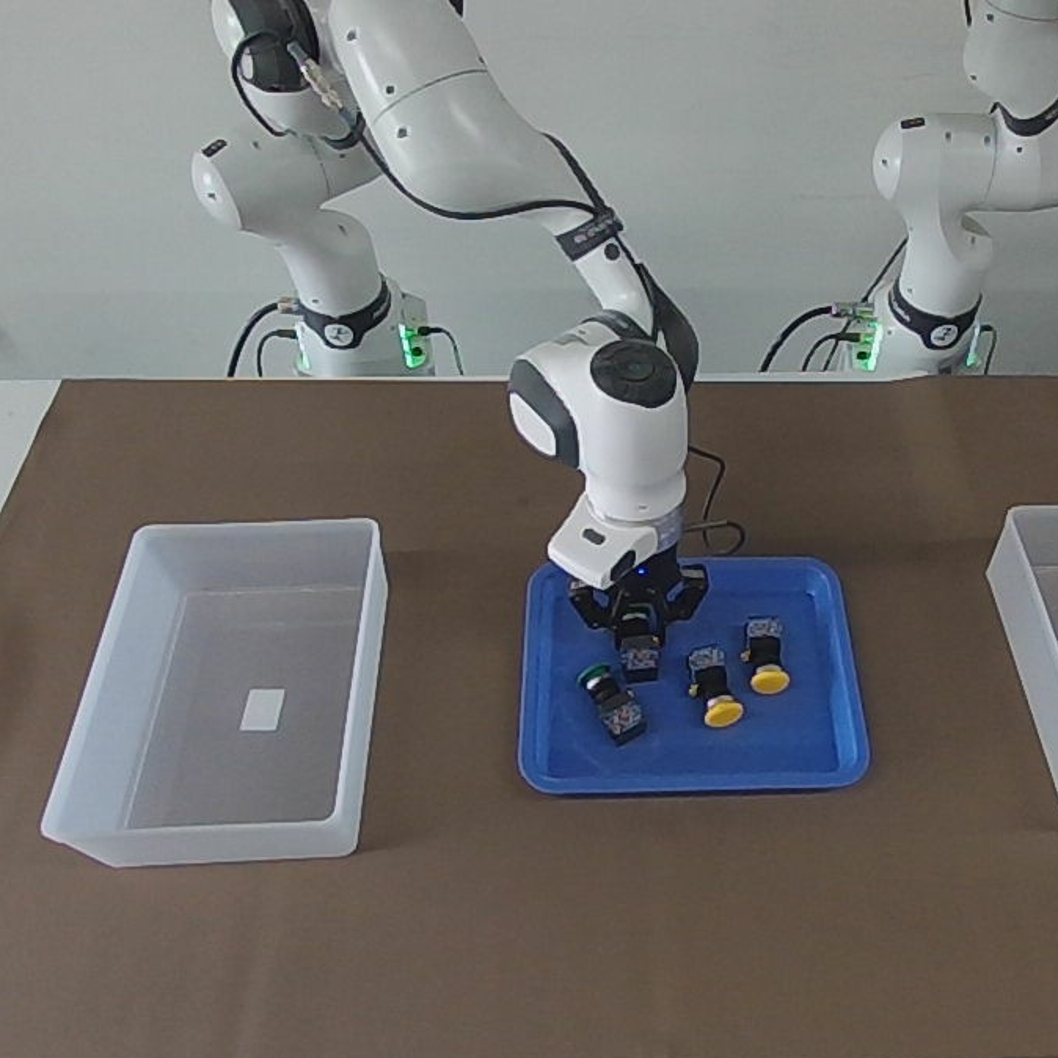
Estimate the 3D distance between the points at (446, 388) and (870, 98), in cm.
92.0
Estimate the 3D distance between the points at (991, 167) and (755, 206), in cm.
71.1
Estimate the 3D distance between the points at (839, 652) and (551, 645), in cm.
29.6
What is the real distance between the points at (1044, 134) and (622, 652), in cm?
74.9
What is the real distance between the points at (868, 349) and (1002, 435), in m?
0.293
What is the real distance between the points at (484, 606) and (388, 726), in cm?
16.4
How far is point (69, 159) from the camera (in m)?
1.627
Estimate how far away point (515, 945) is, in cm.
83.2
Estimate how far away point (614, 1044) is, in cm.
78.9
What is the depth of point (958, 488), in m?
1.143
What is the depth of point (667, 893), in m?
0.863
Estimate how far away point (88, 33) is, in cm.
146.9
